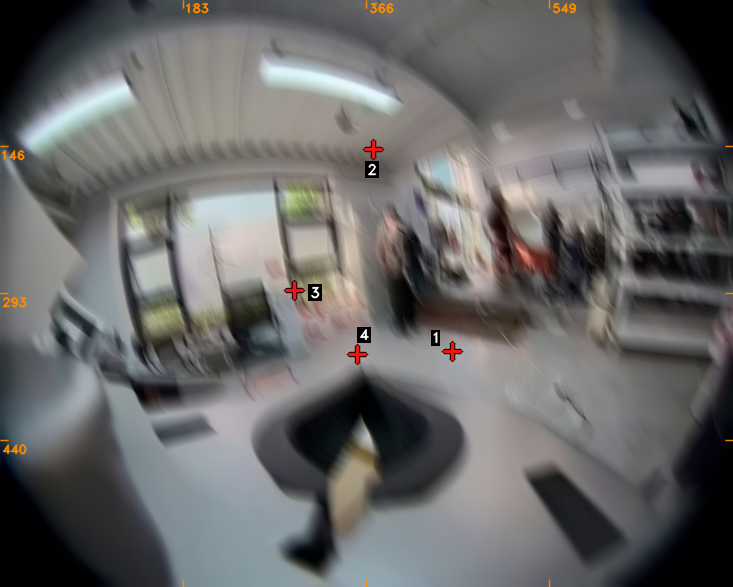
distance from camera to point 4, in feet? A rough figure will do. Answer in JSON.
{"estimate_ft": 6}
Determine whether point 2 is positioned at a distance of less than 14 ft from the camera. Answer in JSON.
{"estimate": true}
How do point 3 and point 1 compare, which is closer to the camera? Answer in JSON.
{"estimate": "point 1"}
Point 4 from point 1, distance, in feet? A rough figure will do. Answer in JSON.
{"estimate_ft": 3}
